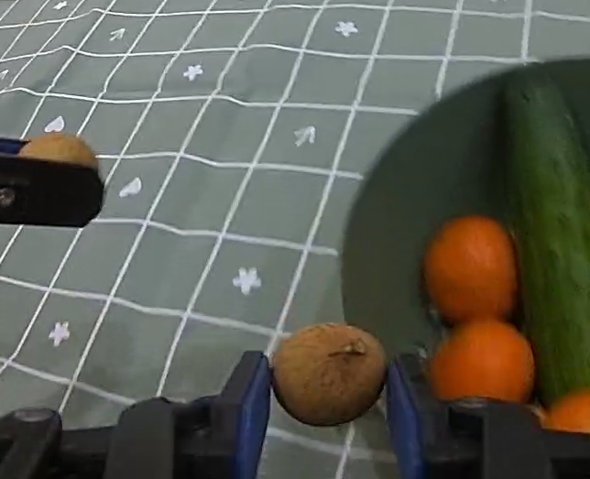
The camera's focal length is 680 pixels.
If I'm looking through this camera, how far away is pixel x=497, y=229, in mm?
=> 278 millimetres
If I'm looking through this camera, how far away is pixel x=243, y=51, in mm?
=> 458 millimetres
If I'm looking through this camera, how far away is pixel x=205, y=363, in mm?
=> 323 millimetres
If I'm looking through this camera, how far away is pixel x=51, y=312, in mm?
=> 364 millimetres
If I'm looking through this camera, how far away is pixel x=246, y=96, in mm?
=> 431 millimetres
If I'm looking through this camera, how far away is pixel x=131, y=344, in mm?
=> 340 millimetres
